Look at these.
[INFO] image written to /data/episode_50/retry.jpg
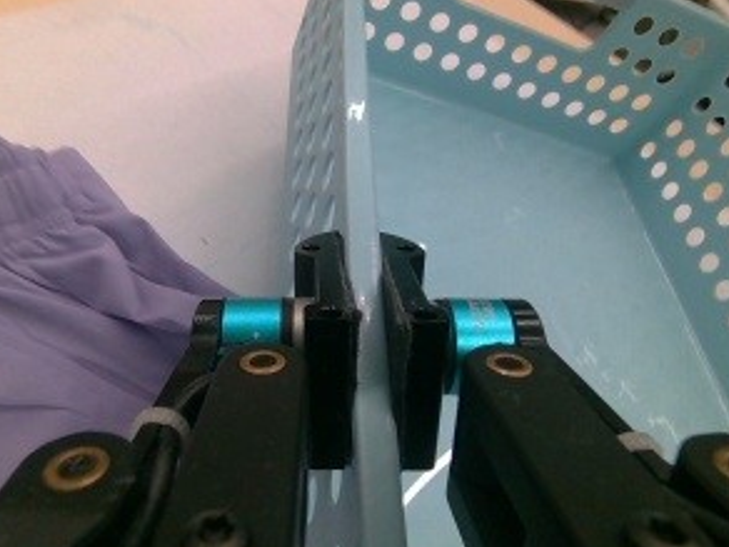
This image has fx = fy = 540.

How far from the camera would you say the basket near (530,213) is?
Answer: about 0.278 m
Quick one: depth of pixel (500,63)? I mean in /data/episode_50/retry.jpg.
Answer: about 0.284 m
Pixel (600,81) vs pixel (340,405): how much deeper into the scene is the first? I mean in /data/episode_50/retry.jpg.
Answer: about 0.206 m
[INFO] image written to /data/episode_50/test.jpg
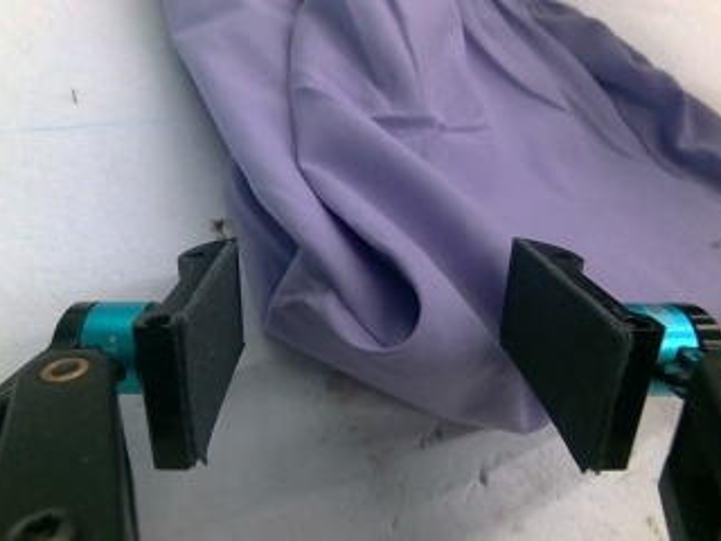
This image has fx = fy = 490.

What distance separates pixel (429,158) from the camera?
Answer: about 0.127 m
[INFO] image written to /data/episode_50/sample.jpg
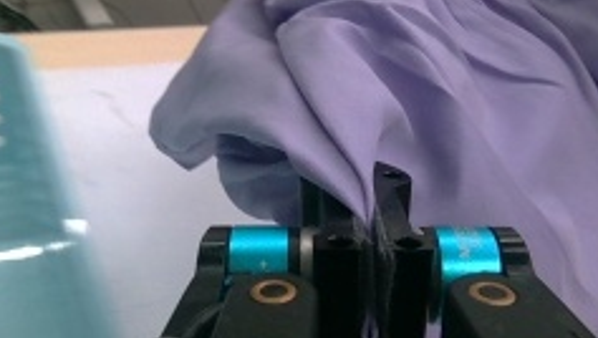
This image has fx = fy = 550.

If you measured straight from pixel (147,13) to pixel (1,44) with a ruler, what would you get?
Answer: about 1.590 m
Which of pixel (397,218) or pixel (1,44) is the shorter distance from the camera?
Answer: pixel (397,218)
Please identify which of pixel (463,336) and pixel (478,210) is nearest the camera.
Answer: pixel (463,336)
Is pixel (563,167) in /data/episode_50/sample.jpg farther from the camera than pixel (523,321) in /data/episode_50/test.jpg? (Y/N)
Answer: Y
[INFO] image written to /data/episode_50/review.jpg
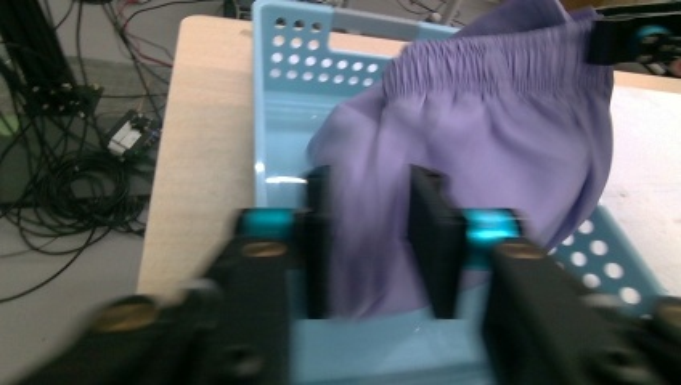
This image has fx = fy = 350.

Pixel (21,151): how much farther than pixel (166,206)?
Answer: about 0.648 m
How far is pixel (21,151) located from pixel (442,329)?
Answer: about 1.149 m
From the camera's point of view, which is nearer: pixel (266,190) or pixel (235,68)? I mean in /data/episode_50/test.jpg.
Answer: pixel (266,190)
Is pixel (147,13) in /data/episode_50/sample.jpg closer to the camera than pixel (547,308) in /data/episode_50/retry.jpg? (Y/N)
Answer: N
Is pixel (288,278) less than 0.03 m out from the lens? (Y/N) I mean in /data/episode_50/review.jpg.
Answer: N
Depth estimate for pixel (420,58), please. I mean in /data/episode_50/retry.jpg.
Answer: about 0.281 m
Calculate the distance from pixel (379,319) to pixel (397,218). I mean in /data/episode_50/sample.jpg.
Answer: about 0.017 m
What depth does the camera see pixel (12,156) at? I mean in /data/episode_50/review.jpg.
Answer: about 0.895 m
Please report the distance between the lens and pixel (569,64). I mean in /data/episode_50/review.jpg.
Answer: about 0.185 m
